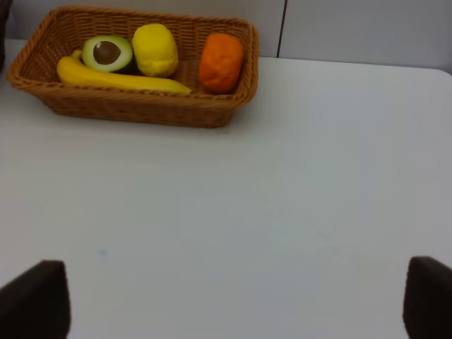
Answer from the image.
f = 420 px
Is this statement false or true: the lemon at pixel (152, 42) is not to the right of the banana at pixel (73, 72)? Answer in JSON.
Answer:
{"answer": "false"}
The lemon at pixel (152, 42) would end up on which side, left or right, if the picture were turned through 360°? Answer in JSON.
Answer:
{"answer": "left"}
